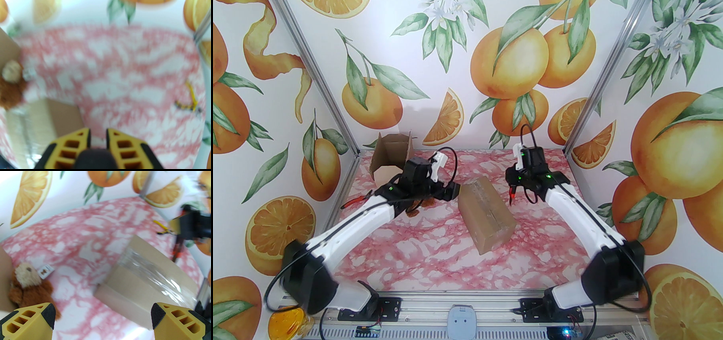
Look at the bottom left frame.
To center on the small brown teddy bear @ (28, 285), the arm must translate left.
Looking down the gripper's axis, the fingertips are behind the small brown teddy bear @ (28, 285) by 0.10 meters.
